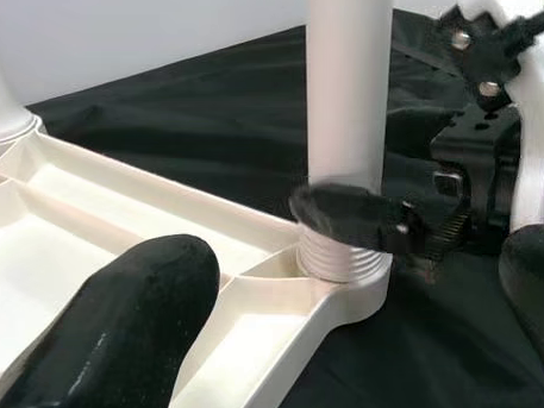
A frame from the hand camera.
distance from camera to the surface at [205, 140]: 40.9 centimetres.
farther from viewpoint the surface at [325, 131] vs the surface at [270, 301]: The surface at [270, 301].
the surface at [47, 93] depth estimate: 52.9 centimetres.
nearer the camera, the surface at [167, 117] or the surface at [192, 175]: The surface at [192, 175].
